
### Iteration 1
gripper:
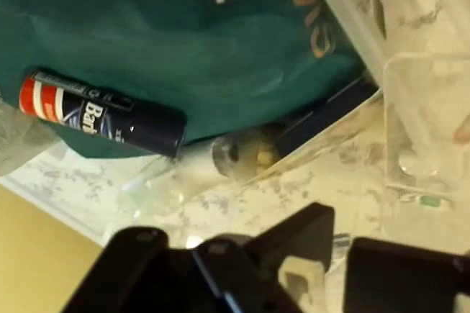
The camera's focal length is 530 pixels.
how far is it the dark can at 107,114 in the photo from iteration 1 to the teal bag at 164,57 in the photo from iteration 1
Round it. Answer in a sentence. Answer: The vector from the dark can at 107,114 in the photo from iteration 1 to the teal bag at 164,57 in the photo from iteration 1 has a length of 7 centimetres.

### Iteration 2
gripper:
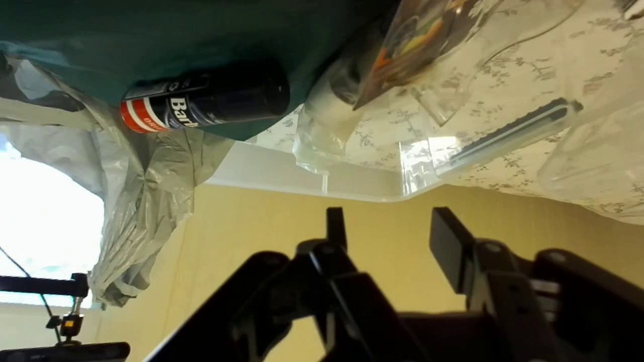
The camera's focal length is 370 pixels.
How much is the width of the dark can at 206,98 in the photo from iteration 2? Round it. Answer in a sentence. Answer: A grasp on the dark can at 206,98 in the photo from iteration 2 requires a jaw opening of about 4 centimetres.
